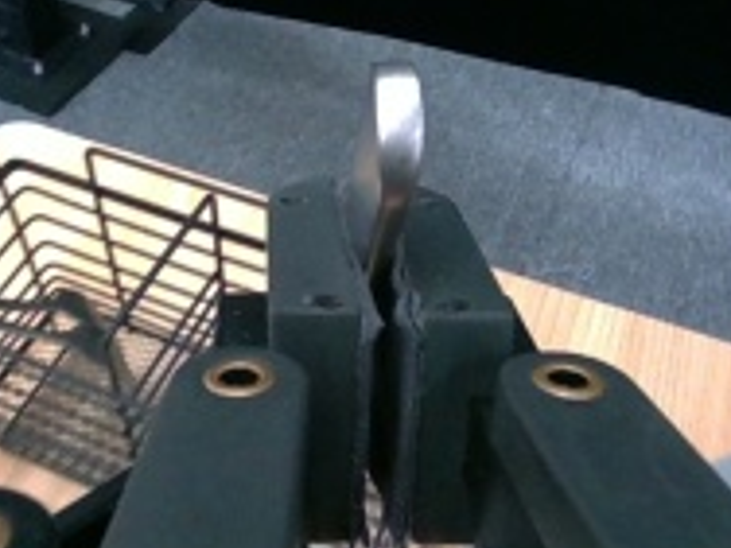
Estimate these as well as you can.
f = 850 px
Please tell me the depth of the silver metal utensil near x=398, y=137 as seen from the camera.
0.086 meters or so.

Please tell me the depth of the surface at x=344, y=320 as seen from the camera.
0.084 meters or so.

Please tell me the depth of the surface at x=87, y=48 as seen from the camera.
1.491 meters or so.

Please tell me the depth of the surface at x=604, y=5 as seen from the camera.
1.155 meters or so.

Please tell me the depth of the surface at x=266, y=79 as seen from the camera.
1.502 meters or so.

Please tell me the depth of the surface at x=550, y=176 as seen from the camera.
1.426 meters or so.

